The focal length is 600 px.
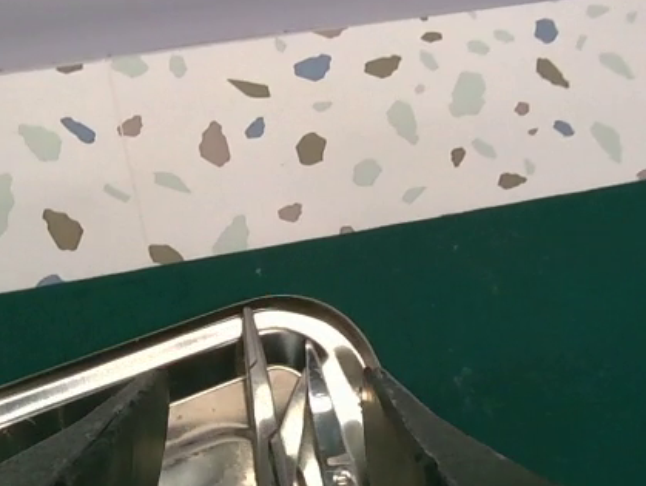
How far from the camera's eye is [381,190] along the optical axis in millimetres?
251

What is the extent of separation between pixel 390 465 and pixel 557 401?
13.9cm

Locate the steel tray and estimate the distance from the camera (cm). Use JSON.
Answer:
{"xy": [28, 405], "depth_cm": 18.6}

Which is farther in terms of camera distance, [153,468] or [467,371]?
[467,371]

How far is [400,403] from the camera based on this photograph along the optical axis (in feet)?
0.37

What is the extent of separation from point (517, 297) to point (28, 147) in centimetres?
20.0

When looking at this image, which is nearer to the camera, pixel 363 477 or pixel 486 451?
pixel 486 451

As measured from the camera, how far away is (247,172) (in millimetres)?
244

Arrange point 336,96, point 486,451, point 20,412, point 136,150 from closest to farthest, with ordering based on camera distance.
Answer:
point 486,451
point 20,412
point 136,150
point 336,96

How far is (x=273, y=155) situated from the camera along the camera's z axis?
0.25m

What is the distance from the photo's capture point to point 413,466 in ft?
0.29

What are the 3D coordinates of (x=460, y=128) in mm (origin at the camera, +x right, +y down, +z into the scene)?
(61, -50, 271)

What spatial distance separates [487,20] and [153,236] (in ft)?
0.64

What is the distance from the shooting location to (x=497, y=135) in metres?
0.27

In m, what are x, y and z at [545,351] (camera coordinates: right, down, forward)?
(0.085, 0.041, 0.231)

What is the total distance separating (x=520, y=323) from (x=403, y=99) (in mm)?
110

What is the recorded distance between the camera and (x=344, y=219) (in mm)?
242

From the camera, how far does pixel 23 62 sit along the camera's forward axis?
0.807ft
